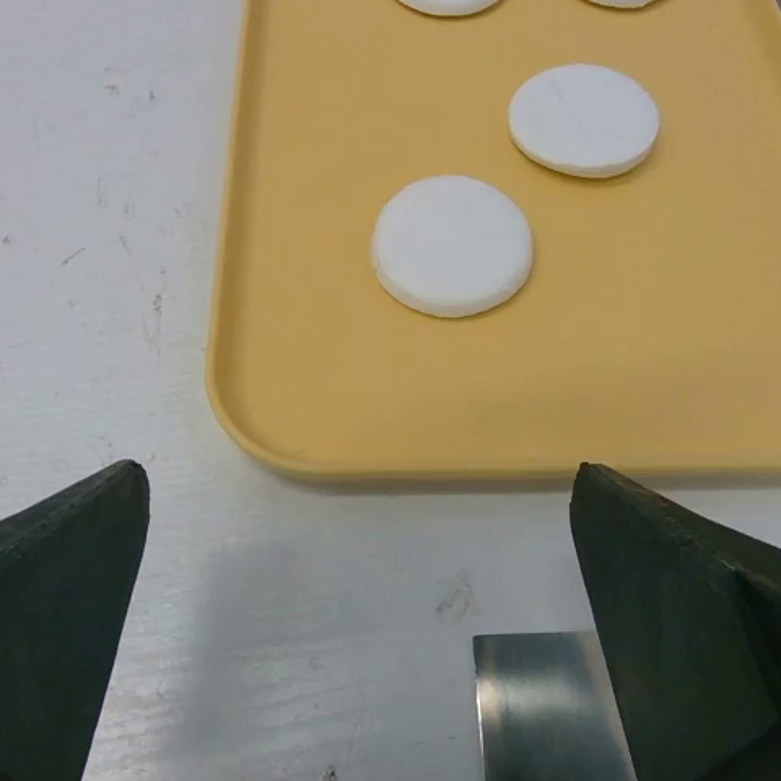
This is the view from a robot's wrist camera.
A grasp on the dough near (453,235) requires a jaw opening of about 54 mm.
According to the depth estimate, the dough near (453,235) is 237 mm from the camera.
